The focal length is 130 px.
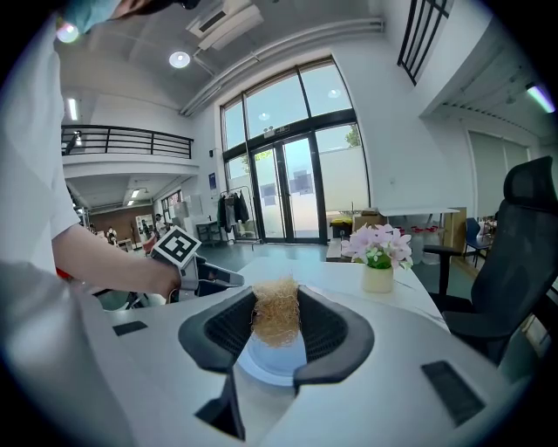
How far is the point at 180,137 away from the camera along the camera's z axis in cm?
321.2

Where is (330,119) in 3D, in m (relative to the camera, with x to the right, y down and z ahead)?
(1.089, -2.062, 2.167)

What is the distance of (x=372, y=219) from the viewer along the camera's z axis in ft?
5.66

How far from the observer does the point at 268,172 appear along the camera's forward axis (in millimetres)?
3007

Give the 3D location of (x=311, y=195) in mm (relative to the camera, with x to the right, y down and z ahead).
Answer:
(739, -537, 2667)

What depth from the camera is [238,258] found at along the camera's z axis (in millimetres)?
2561

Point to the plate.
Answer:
[270,360]

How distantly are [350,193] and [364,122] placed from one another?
1.33 m

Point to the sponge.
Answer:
[275,313]

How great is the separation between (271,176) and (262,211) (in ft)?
2.90

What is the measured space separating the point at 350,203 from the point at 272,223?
1.79 metres

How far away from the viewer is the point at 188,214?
3884 millimetres

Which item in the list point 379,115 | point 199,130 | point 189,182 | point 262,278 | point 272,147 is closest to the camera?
point 262,278

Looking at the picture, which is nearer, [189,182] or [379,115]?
[379,115]

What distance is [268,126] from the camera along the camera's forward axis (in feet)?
9.16

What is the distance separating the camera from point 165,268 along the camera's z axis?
175 mm

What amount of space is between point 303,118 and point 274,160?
1.16 meters

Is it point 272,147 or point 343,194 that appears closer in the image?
point 343,194

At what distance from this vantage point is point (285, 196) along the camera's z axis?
9.572ft
